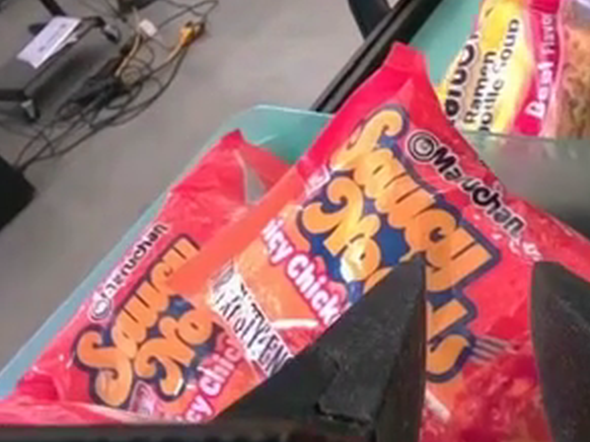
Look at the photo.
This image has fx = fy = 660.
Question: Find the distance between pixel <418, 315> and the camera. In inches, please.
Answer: 3.4

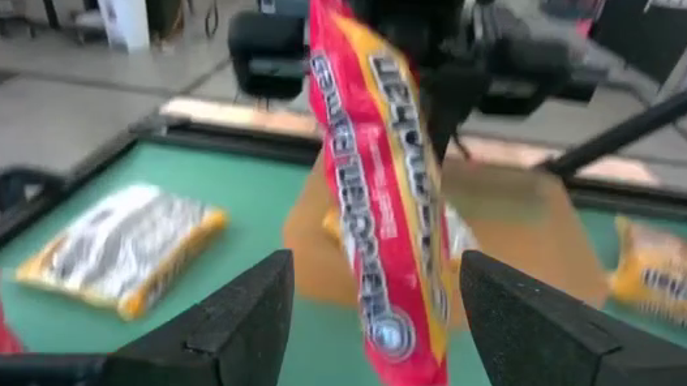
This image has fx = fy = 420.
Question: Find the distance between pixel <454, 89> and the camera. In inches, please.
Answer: 8.5

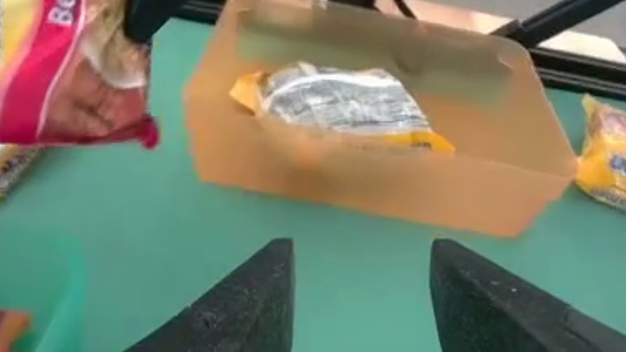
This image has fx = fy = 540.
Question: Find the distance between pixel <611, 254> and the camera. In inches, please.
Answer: 14.7

